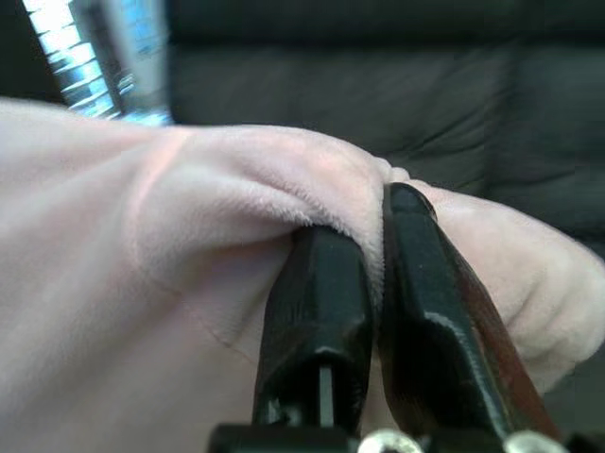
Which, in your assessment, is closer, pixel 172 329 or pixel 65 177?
pixel 172 329

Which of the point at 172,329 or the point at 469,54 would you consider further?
the point at 469,54

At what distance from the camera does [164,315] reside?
84 mm

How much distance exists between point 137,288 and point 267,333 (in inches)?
1.41

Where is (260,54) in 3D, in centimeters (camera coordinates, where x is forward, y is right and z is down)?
(75.5, -8.1, -32.5)

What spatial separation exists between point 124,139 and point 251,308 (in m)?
0.067

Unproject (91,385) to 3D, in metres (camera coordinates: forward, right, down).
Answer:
(0.087, -0.048, 0.038)

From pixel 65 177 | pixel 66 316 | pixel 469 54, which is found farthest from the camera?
pixel 469 54

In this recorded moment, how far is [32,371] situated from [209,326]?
0.039 m

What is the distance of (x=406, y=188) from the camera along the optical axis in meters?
0.081

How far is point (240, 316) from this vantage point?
8.3cm

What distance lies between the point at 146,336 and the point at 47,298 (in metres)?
0.025

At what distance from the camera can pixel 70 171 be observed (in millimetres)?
110

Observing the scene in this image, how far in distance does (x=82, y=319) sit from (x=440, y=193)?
92 millimetres

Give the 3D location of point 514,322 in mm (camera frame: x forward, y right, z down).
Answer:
(84, 47, 23)

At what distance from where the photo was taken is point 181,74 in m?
0.799

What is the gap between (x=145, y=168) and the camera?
0.097 metres

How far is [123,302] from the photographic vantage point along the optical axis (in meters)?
0.083

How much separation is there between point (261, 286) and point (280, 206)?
20 mm

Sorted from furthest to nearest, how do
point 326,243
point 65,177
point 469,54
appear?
point 469,54
point 65,177
point 326,243

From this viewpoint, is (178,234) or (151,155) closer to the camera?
(178,234)

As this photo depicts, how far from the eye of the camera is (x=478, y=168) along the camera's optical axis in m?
0.733

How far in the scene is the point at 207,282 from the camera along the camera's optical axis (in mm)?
80
